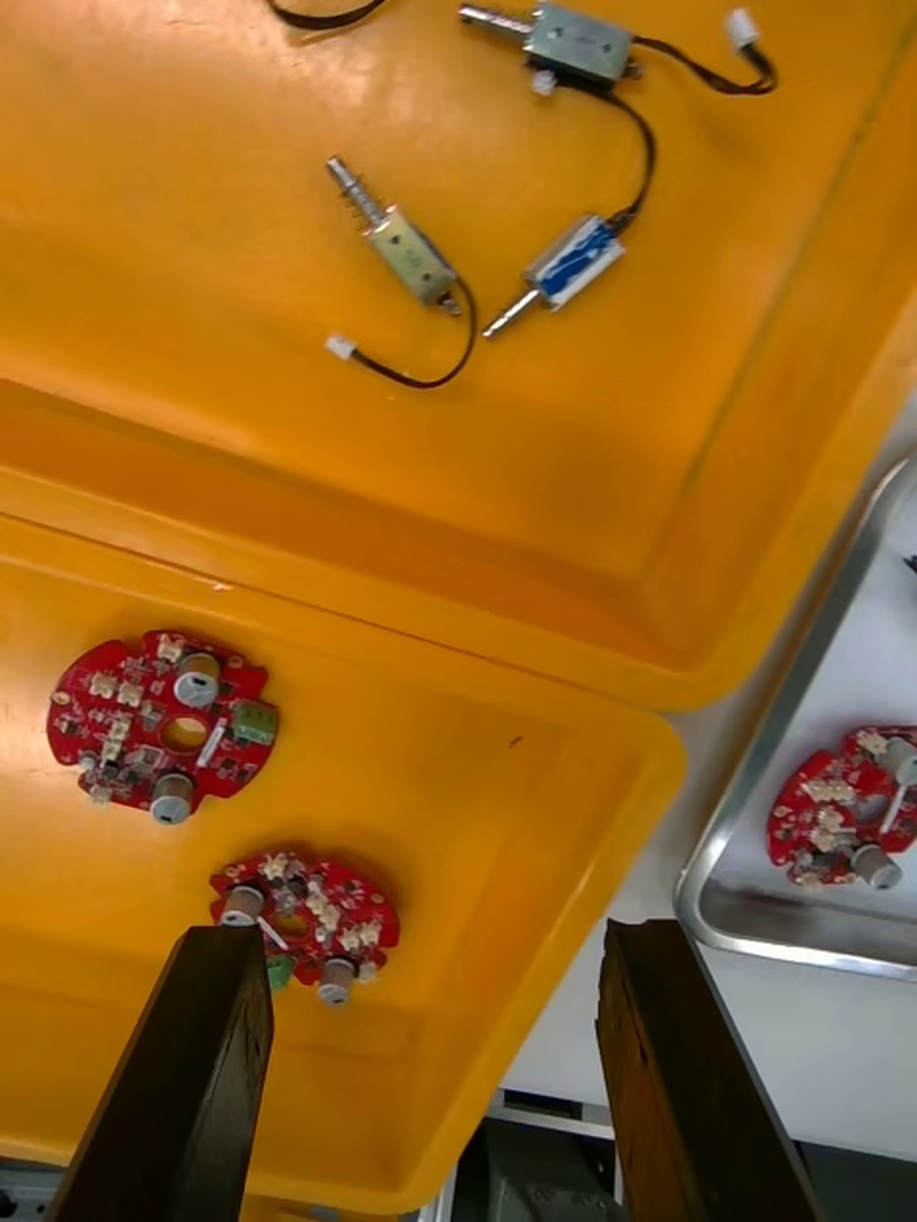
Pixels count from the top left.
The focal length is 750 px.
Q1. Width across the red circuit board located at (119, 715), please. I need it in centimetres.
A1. 9.1

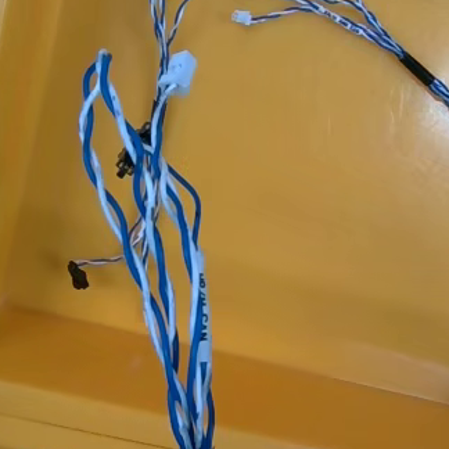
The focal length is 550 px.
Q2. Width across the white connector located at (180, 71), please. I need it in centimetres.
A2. 1.2

